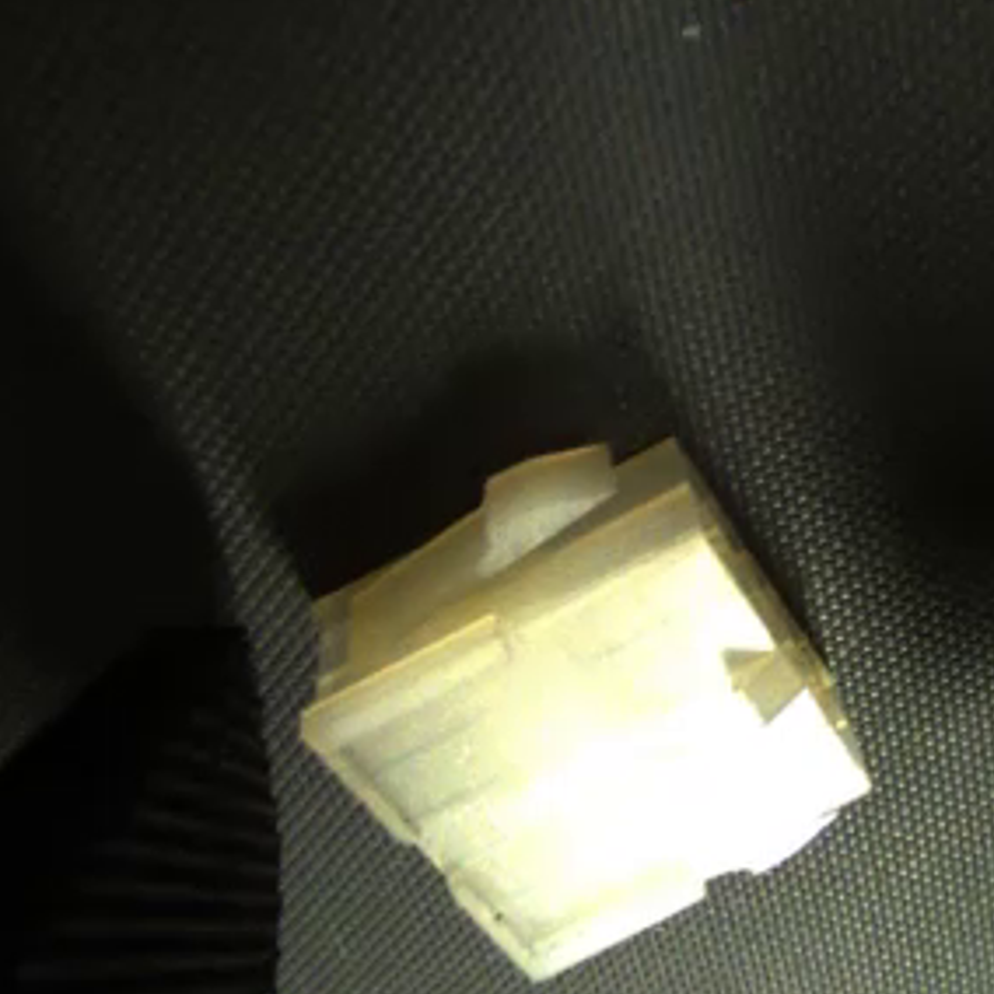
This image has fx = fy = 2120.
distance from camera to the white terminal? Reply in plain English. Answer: Roughly 12.5 cm from the viewpoint.
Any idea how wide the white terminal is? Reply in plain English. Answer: 2.7 cm
